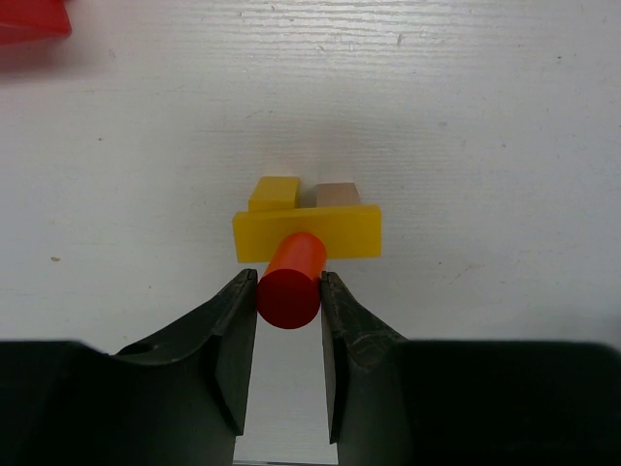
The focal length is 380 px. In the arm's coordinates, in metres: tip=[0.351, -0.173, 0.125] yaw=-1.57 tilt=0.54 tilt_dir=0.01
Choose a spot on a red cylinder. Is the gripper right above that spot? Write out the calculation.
Red cylinder: at (287, 291)
Going straight down, the gripper lands at: (289, 279)
Error right in the picture ≈ 0.000 m
Error up in the picture ≈ 0.002 m
Picture right, in the arm's axes = (cos(yaw), sin(yaw)) = (cos(-1.57), sin(-1.57)) = (0.001, -1.000)
Picture up, in the arm's axes = (-sin(yaw), cos(yaw)) = (1.000, 0.001)
Move = error right * picture right + error up * picture up = 0.000 * (0.001, -1.000) + 0.002 * (1.000, 0.001) = (0.002, 0.000) m
New position = tip + move = (0.351, -0.173) + (0.002, 0.000) = (0.353, -0.173) m
Length of the move = sqrt(0.002^2 + 0.000^2) = 0.002 m
Lined up (within 0.02 m)? 0.002 < 0.02, so yes
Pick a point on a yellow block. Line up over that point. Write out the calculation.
Yellow block: at (350, 230)
Going straight down, the gripper lands at: (289, 279)
Error right in the picture ≈ 0.028 m
Error up in the picture ≈ 0.003 m
Picture right, in the arm's axes = (cos(yaw), sin(yaw)) = (cos(-1.57), sin(-1.57)) = (0.001, -1.000)
Picture up, in the arm's axes = (-sin(yaw), cos(yaw)) = (1.000, 0.001)
Move = error right * picture right + error up * picture up = 0.028 * (0.001, -1.000) + 0.003 * (1.000, 0.001) = (0.003, -0.028) m
New position = tip + move = (0.351, -0.173) + (0.003, -0.028) = (0.354, -0.201) m
Length of the move = sqrt(0.003^2 + (-0.028)^2) = 0.028 m
Lined up before the move (within 0.02 m)? 0.028 >= 0.02, so no
